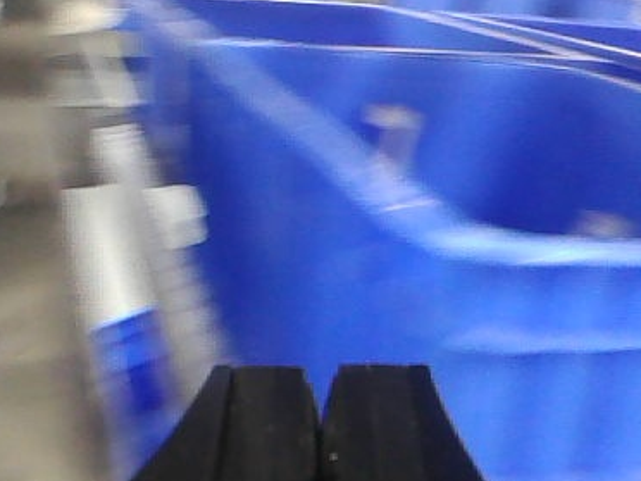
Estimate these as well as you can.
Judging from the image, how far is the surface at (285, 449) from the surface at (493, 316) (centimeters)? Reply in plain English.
14 cm or so.

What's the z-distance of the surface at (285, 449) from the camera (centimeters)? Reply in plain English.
It's 9 cm away.

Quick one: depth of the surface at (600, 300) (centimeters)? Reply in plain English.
Close to 23 cm.

